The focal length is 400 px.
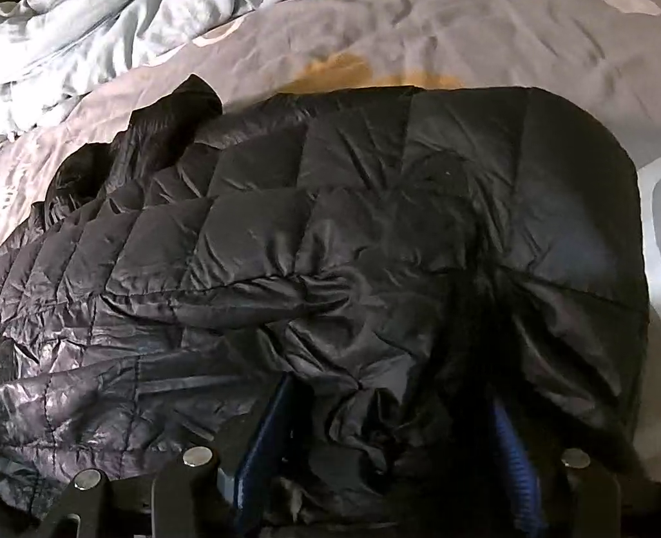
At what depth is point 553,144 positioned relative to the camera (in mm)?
111

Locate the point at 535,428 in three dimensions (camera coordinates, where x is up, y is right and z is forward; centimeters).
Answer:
(-3.6, 4.4, 7.5)

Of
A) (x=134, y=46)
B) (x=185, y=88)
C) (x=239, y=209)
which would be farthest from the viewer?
(x=134, y=46)

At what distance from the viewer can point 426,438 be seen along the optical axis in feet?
0.289

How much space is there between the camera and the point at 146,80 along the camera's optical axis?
0.405 meters

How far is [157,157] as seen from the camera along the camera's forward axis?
0.217 m

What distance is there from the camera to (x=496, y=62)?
225mm

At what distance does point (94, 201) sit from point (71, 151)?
0.280m

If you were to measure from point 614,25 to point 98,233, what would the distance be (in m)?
0.388

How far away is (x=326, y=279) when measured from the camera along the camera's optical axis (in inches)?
4.56

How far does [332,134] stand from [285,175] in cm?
2.5

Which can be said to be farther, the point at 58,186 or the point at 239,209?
the point at 58,186

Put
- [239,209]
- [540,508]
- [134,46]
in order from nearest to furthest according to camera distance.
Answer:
[540,508], [239,209], [134,46]

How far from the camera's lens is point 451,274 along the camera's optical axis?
102 mm

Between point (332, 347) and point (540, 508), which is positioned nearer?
point (540, 508)

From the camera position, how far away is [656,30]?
0.202m

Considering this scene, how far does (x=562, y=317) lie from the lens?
87 mm

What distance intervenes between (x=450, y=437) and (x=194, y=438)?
0.251 ft

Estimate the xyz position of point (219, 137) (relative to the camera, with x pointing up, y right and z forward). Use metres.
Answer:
(0.072, -0.063, 0.208)

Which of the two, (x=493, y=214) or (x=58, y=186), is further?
(x=58, y=186)

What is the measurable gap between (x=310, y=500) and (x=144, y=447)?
6.3 cm

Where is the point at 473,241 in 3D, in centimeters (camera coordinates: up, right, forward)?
(0.8, 4.0, 10.6)

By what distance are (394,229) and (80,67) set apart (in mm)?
567
